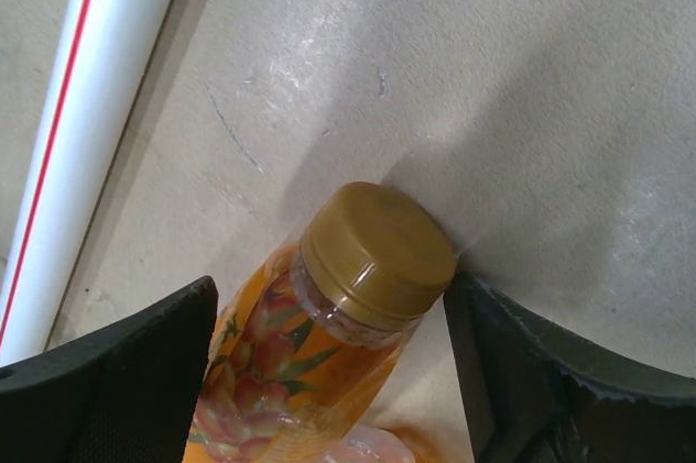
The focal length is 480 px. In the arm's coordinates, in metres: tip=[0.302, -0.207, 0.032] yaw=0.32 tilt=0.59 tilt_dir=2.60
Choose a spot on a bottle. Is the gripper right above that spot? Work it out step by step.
Bottle: pixel (323, 315)
Going straight down, the gripper lands at: (339, 279)
Offset right in the image ~ 0.009 m (measured parallel to the ground, though from here the point appears left of the landing spot)
Offset up in the image ~ 0.007 m (measured parallel to the ground, though from here the point appears below the landing spot)
Image right, in the arm's axes = (cos(yaw), sin(yaw)) = (cos(0.32), sin(0.32)) = (0.949, 0.315)
Image up, in the arm's axes = (-sin(yaw), cos(yaw)) = (-0.315, 0.949)
Move = offset right * image right + offset up * image up = 0.009 * (0.949, 0.315) + 0.007 * (-0.315, 0.949) = (0.006, 0.009) m
Goal = tip + move = (0.302, -0.207) + (0.006, 0.009) = (0.308, -0.198) m
Length of the move = sqrt(0.006**2 + 0.009**2) = 0.011 m
Lined up (within 0.02 m)? 0.011 < 0.02, so yes
